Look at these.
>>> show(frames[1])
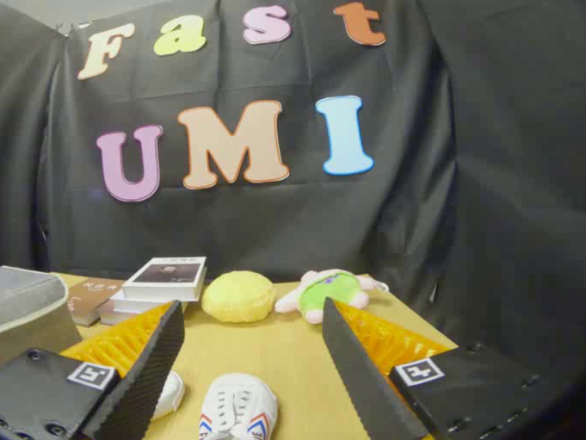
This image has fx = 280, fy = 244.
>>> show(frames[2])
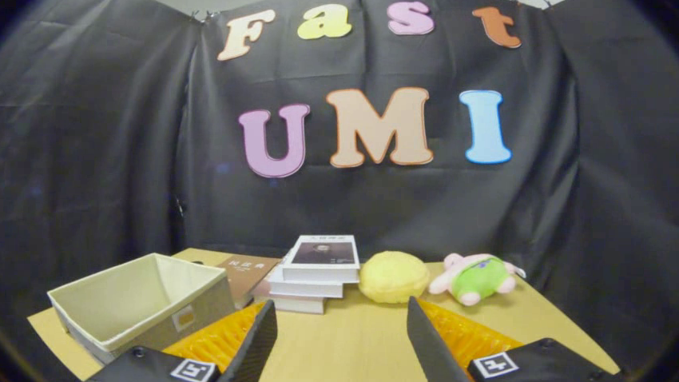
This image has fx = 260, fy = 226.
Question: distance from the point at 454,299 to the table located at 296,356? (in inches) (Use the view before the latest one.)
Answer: 33.0 inches

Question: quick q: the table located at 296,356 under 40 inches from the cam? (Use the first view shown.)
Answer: Yes

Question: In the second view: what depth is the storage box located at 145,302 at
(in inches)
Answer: 14.9 inches

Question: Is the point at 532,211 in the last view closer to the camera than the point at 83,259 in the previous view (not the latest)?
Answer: Yes

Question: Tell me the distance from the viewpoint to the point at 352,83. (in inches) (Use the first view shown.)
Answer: 39.9 inches

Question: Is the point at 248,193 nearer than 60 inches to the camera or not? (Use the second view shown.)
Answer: Yes

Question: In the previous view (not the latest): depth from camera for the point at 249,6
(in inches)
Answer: 37.6 inches

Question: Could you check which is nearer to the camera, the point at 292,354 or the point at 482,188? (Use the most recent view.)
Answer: The point at 292,354

